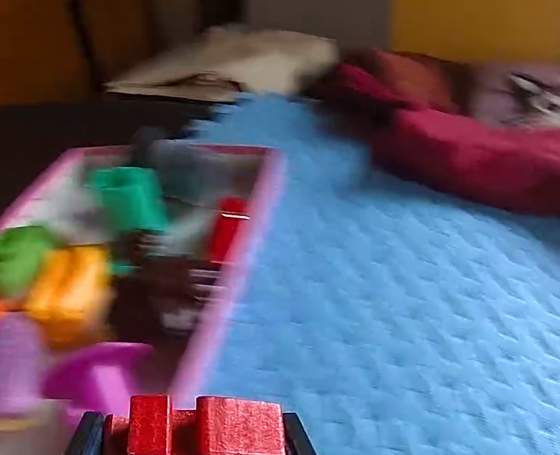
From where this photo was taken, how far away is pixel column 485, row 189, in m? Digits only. 0.331
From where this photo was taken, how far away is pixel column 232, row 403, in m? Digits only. 0.095
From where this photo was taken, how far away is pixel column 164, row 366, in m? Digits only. 0.218
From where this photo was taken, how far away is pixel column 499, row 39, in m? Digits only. 0.781
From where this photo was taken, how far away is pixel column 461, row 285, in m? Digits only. 0.267
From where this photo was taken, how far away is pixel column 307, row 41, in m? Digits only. 0.786
